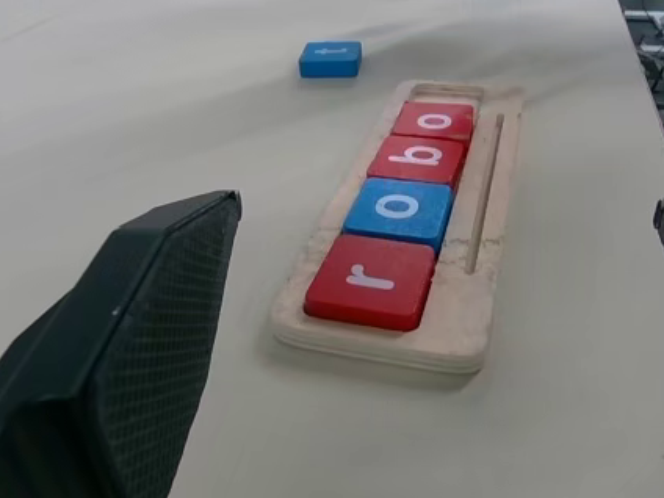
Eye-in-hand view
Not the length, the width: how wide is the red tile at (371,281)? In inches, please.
1.2 inches
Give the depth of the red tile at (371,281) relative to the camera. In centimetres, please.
16.4 centimetres
